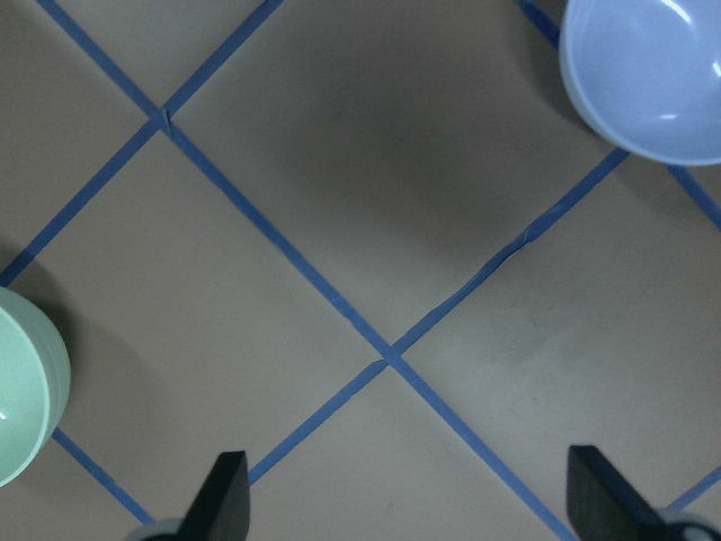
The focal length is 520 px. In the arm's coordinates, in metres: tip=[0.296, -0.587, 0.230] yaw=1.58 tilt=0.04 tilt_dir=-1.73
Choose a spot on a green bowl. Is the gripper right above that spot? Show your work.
Green bowl: pixel (28, 427)
Where the gripper would land: (395, 318)
Offset right in the picture ~ -0.273 m
Offset up in the picture ~ -0.076 m
Picture right, in the arm's axes = (cos(yaw), sin(yaw)) = (cos(1.58), sin(1.58)) = (-0.009, 1.000)
Picture up, in the arm's axes = (-sin(yaw), cos(yaw)) = (-1.000, -0.009)
Move = offset right * picture right + offset up * picture up = -0.273 * (-0.009, 1.000) + (-0.076) * (-1.000, -0.009) = (0.078, -0.272) m
Target = tip + move = (0.296, -0.587) + (0.078, -0.272) = (0.374, -0.859) m
Distance to move = sqrt(0.078**2 + (-0.272)**2) = 0.283 m
Lined up (within 0.02 m)? 0.283 >= 0.02, so no
